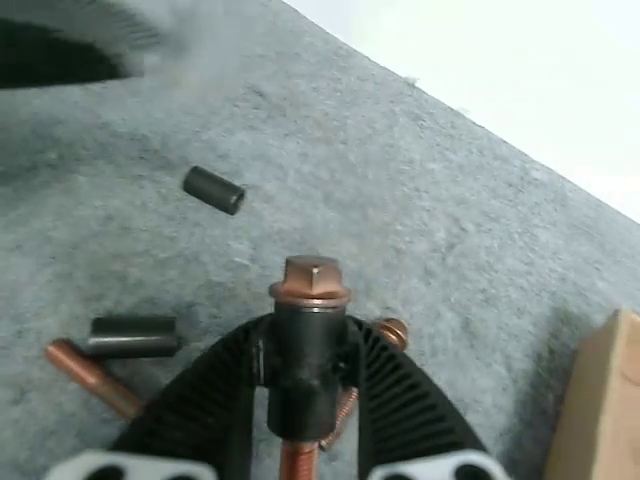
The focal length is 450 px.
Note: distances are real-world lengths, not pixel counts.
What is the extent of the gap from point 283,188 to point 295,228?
3.7 cm

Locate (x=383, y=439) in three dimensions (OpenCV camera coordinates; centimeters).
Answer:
(0.9, 3.6, 8.2)

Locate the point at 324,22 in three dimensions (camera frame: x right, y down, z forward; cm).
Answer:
(-0.9, -24.5, 50.7)

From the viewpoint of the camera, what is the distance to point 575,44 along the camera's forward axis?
378mm

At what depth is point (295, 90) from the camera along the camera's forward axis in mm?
398

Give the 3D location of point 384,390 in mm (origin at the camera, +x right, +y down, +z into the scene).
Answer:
(11, 32, 95)

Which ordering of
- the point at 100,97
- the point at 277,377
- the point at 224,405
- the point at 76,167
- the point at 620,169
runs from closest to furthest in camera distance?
the point at 224,405, the point at 277,377, the point at 76,167, the point at 100,97, the point at 620,169

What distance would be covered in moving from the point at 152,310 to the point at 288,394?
5.10 inches

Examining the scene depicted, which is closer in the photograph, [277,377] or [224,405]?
[224,405]

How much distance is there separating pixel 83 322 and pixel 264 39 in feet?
1.136

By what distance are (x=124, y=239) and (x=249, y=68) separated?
22.6cm

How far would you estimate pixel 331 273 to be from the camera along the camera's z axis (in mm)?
113

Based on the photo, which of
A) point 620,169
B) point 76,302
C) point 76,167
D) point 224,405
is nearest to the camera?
point 224,405

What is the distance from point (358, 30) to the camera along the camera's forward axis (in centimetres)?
48.9

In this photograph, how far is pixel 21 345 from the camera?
18.7cm

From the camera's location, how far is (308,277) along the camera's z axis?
0.364 ft

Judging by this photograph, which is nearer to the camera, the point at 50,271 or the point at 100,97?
the point at 50,271

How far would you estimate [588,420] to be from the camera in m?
0.202

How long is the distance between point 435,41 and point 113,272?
0.372 m

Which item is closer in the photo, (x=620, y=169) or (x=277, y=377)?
(x=277, y=377)

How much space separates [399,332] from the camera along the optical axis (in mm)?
228

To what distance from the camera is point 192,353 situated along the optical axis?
0.205 m

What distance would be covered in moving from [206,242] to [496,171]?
10.50 inches
